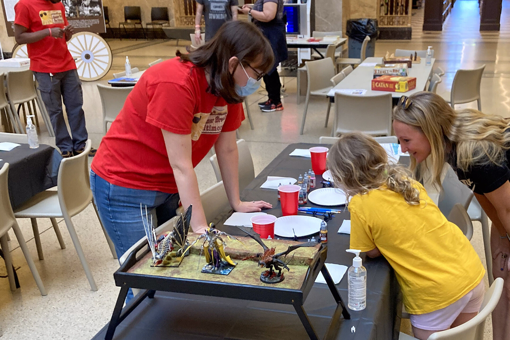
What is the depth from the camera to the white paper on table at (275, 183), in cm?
239.5
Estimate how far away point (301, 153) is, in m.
2.848
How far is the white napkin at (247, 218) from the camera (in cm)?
198.8
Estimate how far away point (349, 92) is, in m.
4.426
